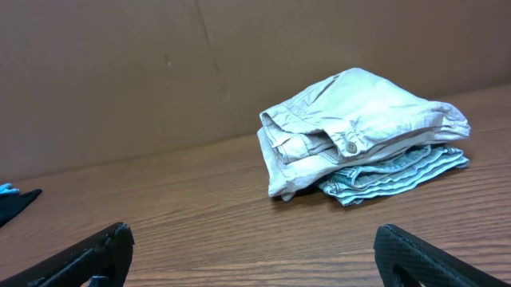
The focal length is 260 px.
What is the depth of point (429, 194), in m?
0.328
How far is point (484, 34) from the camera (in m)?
0.506
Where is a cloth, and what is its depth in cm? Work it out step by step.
Position in the image: (361, 182)
Endpoints: (327, 194), (463, 153)
Size in the image = sqrt((463 - 327)^2 + (194 - 153)^2) = 142 px
True size: about 19.6 cm
Depth = focal length * true size / size in the image = 260 * 19.6 / 142 = 35.9 cm
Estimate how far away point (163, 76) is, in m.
0.577
